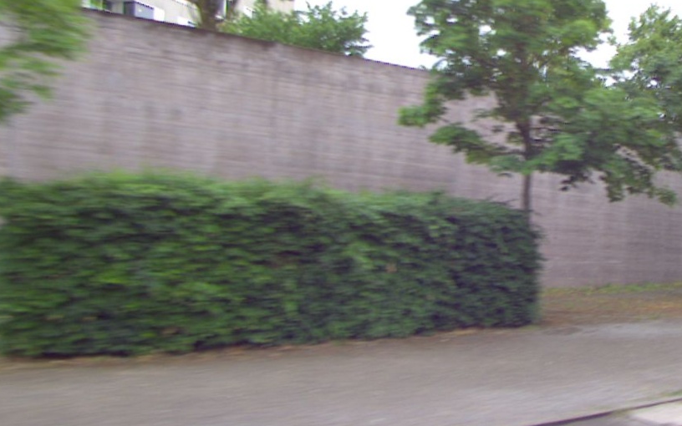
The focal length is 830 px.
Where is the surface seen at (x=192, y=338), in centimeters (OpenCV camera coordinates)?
(-156, 132, 922)

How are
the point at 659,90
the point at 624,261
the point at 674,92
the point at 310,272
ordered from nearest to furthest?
1. the point at 310,272
2. the point at 674,92
3. the point at 659,90
4. the point at 624,261

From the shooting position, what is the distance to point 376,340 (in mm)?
10028

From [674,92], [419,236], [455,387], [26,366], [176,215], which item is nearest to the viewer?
[455,387]

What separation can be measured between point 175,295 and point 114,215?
37.8 inches

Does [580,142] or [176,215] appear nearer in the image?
[176,215]

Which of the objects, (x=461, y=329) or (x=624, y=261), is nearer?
(x=461, y=329)

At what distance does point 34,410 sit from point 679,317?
9986 mm

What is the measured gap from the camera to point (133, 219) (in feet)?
28.3

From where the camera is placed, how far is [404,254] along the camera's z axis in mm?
10267

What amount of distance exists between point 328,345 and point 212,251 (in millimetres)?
1749

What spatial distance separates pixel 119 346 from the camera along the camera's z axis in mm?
8639

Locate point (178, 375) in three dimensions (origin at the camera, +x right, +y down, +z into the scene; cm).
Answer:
(-144, 142, 776)

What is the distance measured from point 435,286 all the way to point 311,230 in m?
1.95

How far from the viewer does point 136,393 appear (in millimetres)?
6937

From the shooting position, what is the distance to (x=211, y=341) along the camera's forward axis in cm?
912

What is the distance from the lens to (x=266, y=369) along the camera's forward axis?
26.6 ft

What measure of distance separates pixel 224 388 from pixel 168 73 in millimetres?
8402

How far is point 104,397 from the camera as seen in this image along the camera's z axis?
22.0 ft

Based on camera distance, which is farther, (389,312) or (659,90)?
(659,90)

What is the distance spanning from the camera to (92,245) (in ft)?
27.8

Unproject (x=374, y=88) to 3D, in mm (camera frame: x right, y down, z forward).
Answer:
(661, -2234, 15851)

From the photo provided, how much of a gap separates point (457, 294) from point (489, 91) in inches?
162
